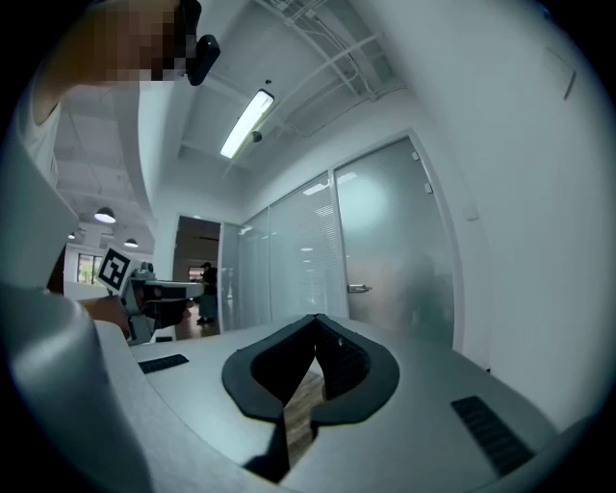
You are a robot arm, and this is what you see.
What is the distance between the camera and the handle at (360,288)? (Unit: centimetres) 123.6 centimetres
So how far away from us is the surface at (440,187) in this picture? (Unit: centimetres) 87.2 centimetres
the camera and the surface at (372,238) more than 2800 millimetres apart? No
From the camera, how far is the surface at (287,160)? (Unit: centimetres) 217.2 centimetres
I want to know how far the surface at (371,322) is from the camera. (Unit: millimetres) 1127 millimetres
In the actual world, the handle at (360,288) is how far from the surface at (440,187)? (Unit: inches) 42.3 inches
